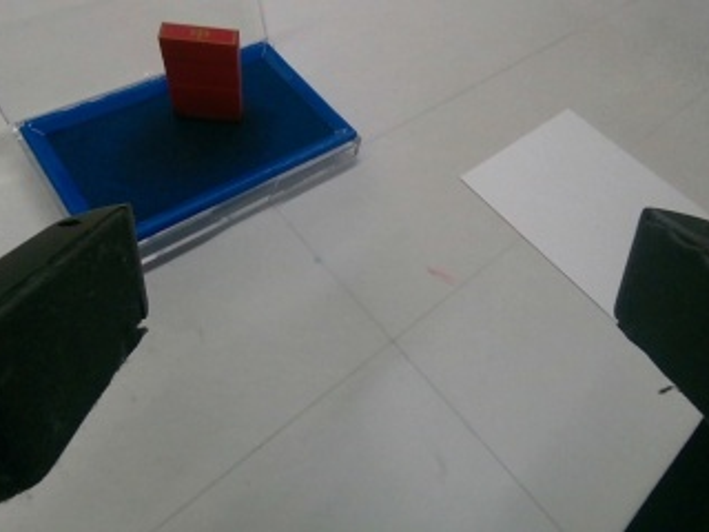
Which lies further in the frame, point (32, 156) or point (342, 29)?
point (342, 29)

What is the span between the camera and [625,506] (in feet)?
0.599

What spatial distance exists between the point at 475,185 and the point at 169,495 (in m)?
0.199

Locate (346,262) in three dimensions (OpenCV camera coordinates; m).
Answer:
(-0.004, -0.002, 0.219)

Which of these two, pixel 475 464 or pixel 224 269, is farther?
pixel 224 269

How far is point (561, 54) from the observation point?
0.331 metres

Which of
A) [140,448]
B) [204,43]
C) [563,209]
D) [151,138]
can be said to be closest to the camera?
[140,448]

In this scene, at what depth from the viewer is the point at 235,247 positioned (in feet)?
0.705

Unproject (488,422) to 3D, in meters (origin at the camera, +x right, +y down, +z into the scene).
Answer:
(0.053, 0.062, 0.191)

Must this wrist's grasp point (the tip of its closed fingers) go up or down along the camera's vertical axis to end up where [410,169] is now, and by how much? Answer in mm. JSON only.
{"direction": "up", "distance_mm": 46}

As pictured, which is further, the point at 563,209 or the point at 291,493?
the point at 563,209

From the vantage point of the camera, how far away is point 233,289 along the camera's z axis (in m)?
0.204

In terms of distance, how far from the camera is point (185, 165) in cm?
21.6

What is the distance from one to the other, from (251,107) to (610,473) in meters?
0.228

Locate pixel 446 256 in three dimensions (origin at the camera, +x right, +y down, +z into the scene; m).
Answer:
(0.044, -0.005, 0.230)

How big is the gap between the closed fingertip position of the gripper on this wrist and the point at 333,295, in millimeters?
104

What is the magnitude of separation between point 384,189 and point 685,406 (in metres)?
0.166

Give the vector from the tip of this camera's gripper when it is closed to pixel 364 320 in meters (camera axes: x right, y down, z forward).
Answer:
(0.001, 0.028, 0.098)

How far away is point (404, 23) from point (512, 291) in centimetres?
20.5

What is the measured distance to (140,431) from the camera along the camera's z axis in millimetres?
169

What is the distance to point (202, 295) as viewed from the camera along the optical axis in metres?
0.200

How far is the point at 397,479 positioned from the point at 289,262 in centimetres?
10.0

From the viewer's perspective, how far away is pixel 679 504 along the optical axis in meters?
0.185

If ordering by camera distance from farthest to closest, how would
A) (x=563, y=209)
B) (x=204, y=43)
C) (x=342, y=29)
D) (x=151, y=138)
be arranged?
(x=342, y=29) > (x=563, y=209) > (x=151, y=138) > (x=204, y=43)

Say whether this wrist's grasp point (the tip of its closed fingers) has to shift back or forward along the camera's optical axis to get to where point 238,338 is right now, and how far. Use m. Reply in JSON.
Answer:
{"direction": "forward", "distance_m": 0.085}

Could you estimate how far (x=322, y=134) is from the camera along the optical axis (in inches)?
9.38

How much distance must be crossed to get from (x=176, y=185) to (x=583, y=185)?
21.4cm
